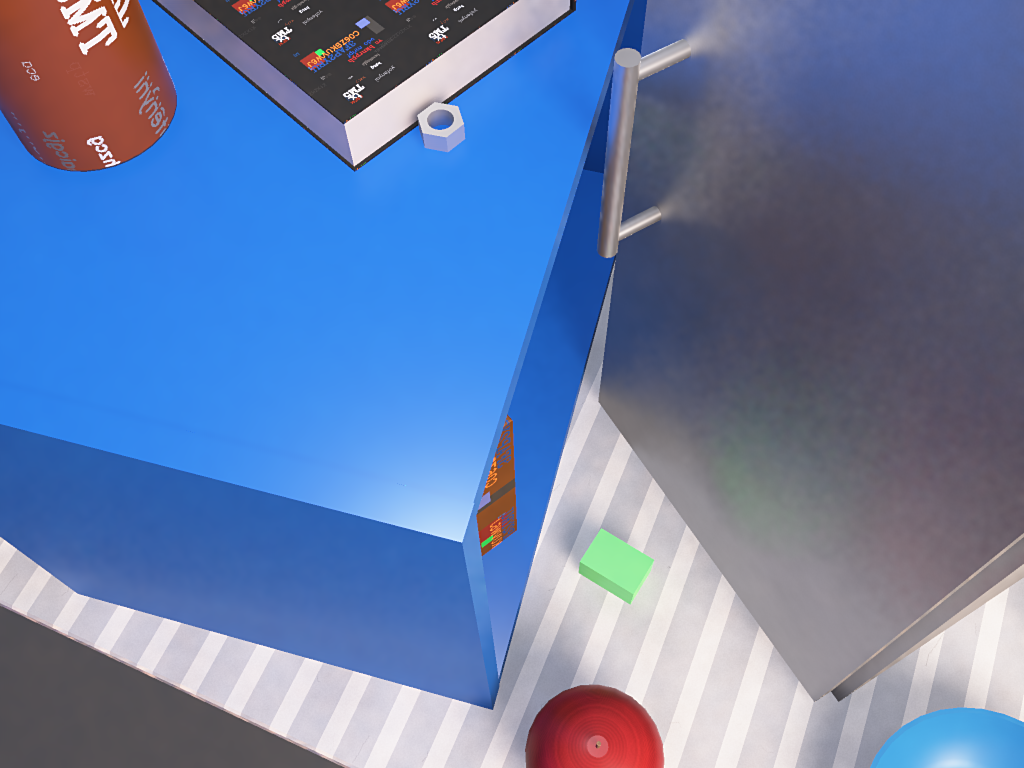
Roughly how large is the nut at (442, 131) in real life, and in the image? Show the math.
True size ≈ 2.3 cm
Opposite edges: (438, 103), (445, 151)
Size in the image = √((445 - 438)² + (151 - 103)²) = 49 px
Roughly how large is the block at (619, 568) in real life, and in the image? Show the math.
True size ≈ 4.2 cm
Opposite edges: (588, 549), (643, 582)
Size in the image = √((643 - 588)² + (582 - 549)²) = 64 px
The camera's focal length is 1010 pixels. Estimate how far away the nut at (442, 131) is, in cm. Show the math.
Distance from the camera = focal length × true size / size in the image = 1010 × 2.3 / 49 = 47.4 cm
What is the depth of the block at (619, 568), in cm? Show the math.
Distance from the camera = focal length × true size / size in the image = 1010 × 4.2 / 64 = 66.3 cm
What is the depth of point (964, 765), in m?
0.633
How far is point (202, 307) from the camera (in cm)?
42.7
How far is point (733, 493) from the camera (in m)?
0.611
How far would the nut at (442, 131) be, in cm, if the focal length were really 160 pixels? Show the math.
Distance from the camera = focal length × true size / size in the image = 160 × 2.3 / 49 = 7.5 cm
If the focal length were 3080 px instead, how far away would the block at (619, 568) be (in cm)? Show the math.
Distance from the camera = focal length × true size / size in the image = 3080 × 4.2 / 64 = 202.1 cm
